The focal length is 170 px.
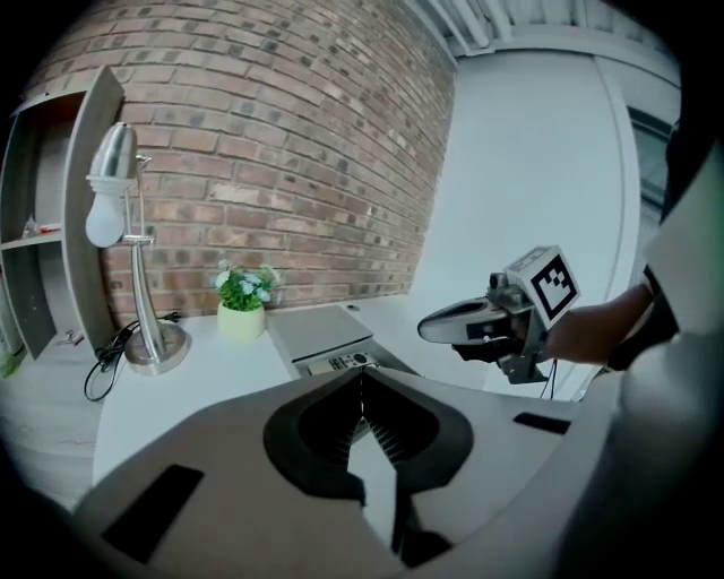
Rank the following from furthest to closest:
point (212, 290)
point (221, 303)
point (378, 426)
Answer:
point (212, 290) > point (221, 303) > point (378, 426)

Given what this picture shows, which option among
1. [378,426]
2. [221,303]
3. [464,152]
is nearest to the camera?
[378,426]

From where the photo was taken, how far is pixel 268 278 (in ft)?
1.318

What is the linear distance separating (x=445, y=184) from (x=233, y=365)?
1.301 metres

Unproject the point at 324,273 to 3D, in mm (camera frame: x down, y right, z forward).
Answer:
(-54, -137, 639)

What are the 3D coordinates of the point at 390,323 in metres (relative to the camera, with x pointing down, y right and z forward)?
(0.145, 0.121, 0.661)

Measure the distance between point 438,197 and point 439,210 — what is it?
93 millimetres

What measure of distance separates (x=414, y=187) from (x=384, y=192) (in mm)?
243

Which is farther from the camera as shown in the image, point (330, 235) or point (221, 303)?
point (330, 235)

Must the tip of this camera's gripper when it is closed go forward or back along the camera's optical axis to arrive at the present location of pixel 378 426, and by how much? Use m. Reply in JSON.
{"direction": "back", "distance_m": 0.026}

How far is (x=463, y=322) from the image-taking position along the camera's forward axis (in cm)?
16.7

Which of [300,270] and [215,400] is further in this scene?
[300,270]

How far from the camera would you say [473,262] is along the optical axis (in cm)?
85.9

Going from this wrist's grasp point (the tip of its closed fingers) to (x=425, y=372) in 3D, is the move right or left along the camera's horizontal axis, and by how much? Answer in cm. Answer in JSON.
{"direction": "right", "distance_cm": 17.1}

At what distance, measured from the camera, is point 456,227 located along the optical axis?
2.979ft

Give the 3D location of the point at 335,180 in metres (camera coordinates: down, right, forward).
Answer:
(-0.365, -0.084, 0.523)

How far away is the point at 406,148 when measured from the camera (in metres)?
0.661

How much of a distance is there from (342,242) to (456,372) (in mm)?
591

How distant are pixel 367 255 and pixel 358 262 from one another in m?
0.058

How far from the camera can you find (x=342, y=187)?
55.0cm

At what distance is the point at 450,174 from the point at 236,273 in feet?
3.977

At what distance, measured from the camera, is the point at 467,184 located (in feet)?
2.703

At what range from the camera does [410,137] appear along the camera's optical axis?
64.5 centimetres

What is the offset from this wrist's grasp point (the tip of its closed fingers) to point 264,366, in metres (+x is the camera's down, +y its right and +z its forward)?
(0.119, -0.215, 0.211)

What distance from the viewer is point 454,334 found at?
0.570ft

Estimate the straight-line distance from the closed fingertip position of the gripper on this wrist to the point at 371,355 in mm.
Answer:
338

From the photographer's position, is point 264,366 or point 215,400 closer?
point 215,400
